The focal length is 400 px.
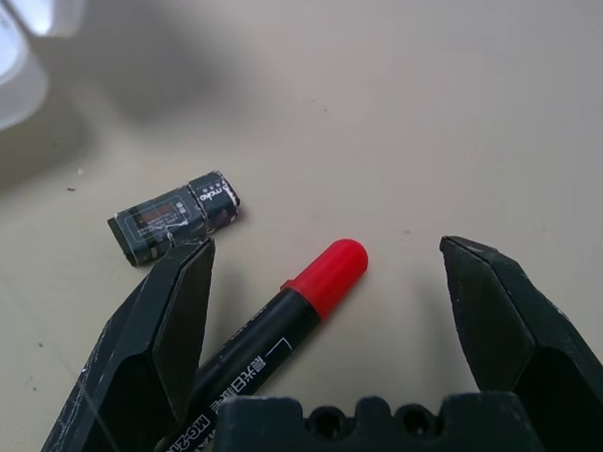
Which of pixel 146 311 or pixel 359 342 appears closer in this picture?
pixel 146 311

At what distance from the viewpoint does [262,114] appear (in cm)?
17.4

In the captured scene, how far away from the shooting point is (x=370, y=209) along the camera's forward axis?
6.70 inches

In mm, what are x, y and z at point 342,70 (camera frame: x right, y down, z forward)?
(20, -77, 195)

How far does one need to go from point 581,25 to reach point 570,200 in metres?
0.137

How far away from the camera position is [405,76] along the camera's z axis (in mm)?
203

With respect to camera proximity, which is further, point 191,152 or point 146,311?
point 191,152

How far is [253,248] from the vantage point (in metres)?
0.152

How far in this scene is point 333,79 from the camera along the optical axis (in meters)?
0.191

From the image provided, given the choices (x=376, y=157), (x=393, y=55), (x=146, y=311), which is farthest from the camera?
(x=393, y=55)

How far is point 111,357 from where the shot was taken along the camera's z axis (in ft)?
0.242

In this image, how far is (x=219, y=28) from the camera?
186 mm

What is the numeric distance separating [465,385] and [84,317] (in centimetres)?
14.0

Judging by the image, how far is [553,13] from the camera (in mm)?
254

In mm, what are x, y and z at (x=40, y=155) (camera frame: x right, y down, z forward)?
(-97, -26, 144)

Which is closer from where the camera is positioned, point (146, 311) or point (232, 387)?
point (146, 311)

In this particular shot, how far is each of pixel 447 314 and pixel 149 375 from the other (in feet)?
0.402

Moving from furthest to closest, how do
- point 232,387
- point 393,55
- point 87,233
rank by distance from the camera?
point 393,55
point 87,233
point 232,387

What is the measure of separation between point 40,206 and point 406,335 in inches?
5.65

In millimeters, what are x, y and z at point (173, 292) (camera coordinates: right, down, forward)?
(-30, 15, 92)

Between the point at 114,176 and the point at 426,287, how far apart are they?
13.1 centimetres

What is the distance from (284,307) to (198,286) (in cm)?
3.4

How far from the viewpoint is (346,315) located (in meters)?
0.151
